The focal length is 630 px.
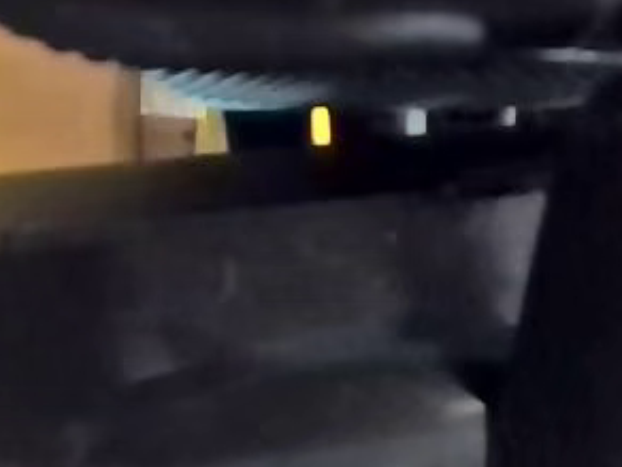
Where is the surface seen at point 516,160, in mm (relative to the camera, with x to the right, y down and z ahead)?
(28, -10, 83)

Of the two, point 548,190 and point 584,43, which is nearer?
point 584,43

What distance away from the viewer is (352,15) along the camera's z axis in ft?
0.17

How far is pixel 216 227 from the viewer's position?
0.279ft

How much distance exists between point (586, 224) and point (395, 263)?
31mm

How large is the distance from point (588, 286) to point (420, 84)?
26 mm

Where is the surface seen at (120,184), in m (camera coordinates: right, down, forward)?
(-0.027, -0.007, 0.097)

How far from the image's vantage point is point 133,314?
89 mm

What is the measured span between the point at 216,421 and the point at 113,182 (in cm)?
3.7

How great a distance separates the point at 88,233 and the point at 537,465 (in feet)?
0.20

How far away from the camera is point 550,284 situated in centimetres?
6.7

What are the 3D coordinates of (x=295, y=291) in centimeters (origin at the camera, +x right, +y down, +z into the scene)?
(-0.2, 0.8, 8.7)

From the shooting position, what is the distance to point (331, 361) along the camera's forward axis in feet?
0.30

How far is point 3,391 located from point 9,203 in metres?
0.03

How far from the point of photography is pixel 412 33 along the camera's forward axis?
0.173ft

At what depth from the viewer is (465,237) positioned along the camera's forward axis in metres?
0.08

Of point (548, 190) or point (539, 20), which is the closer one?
point (539, 20)

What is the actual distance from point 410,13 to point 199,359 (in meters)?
0.06

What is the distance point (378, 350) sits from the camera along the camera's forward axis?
89mm

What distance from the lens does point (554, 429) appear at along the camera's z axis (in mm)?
66
